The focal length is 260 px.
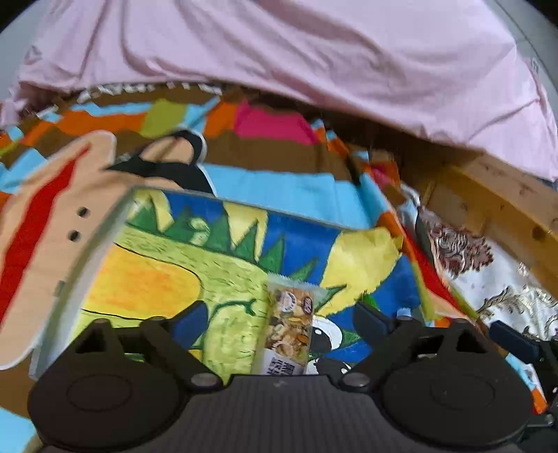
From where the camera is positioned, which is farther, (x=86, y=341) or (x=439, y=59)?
(x=439, y=59)

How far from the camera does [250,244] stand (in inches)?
12.11

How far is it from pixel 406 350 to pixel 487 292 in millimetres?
338

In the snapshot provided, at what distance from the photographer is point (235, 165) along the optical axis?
1.171 ft

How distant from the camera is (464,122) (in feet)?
1.356

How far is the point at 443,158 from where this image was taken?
1.713 feet

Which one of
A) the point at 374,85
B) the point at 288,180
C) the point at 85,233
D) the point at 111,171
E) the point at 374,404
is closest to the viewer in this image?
the point at 374,404

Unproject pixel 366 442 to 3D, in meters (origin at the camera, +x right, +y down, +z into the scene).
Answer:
(0.017, 0.040, 0.038)

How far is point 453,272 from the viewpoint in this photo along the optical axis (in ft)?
1.147

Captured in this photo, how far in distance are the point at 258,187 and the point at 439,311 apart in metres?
0.293

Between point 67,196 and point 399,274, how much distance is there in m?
0.428

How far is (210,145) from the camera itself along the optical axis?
35.7 cm

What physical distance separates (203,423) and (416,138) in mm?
746

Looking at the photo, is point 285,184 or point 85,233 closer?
point 85,233

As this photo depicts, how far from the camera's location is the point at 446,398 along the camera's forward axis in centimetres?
4.5

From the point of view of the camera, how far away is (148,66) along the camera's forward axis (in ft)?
1.223

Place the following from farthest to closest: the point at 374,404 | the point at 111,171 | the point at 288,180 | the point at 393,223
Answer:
the point at 288,180 → the point at 393,223 → the point at 111,171 → the point at 374,404

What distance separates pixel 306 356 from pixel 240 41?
0.539 metres

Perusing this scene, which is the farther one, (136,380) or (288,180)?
(288,180)

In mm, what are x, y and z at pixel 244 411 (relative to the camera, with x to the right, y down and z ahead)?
(-8, 38, 49)

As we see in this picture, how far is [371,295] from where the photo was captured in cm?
30.0

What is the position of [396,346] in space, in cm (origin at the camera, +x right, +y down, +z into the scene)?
(3.8, 3.4, 7.5)

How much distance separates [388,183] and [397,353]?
476mm
